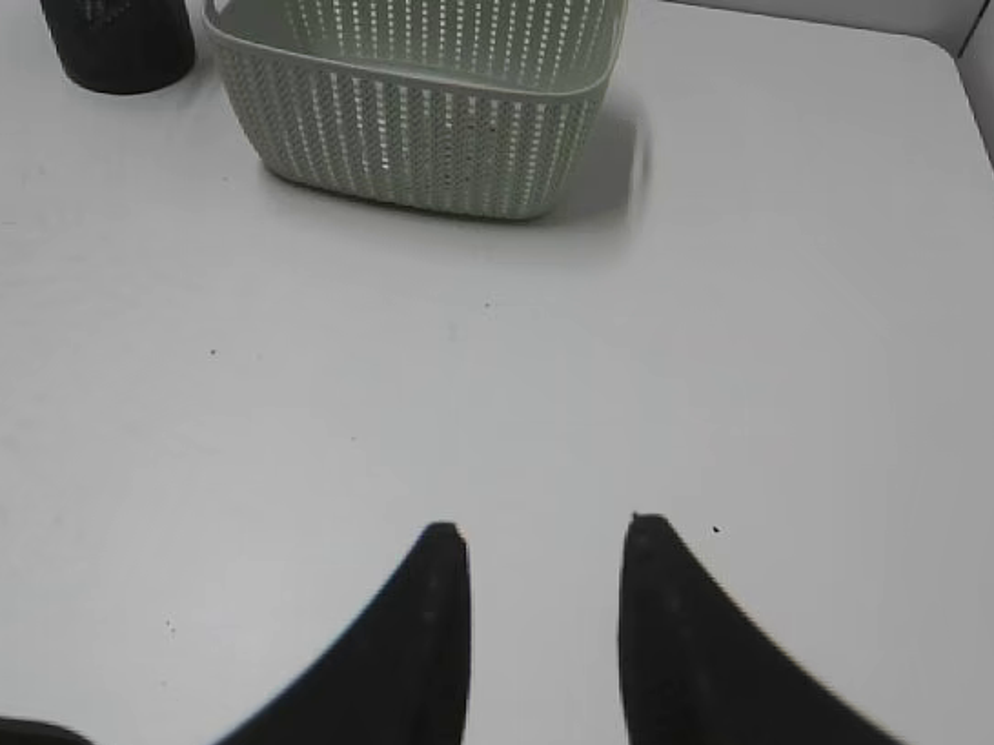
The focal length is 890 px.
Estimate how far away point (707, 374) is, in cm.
44.3
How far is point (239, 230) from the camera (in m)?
0.47
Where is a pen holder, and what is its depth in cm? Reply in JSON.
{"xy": [121, 44], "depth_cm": 52.0}
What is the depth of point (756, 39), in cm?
64.2
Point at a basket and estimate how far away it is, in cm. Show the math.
Pixel: (419, 119)
Endpoints: (233, 110), (599, 110)
Size in pixels = 599 - 233 = 366 px
True size ≈ 17.9 cm
Depth = focal length × true size / size in pixels = 890 × 17.9 / 366 = 43.5 cm
